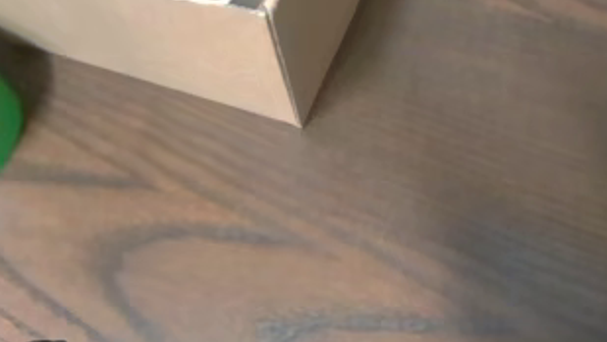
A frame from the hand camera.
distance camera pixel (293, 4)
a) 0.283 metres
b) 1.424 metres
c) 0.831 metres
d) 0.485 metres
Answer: a
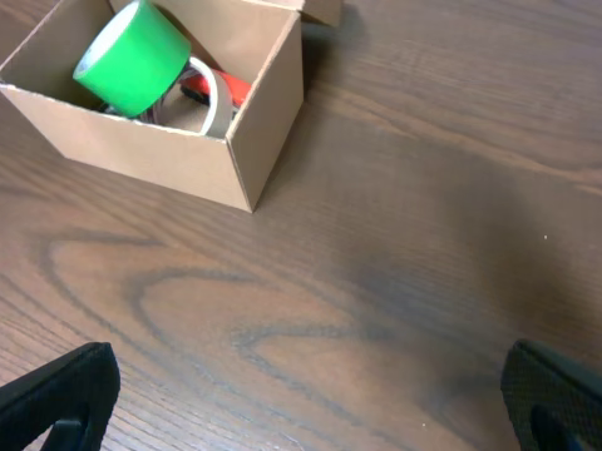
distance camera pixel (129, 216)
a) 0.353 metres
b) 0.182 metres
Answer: a
